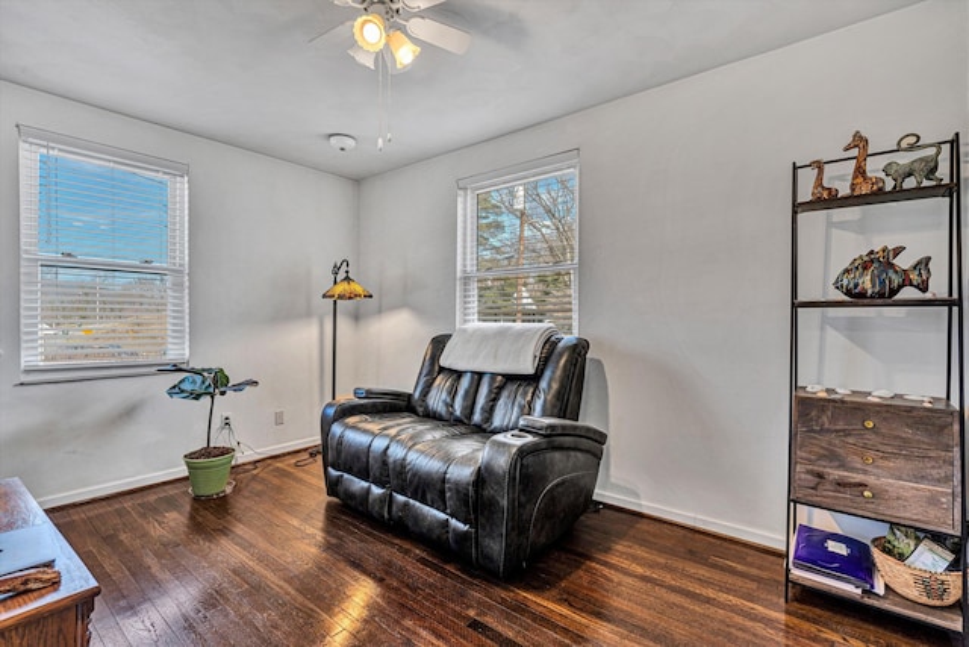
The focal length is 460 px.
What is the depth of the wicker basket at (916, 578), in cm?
163.0
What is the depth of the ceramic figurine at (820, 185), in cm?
189.3
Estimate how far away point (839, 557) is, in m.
1.842
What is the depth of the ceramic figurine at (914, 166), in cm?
171.9
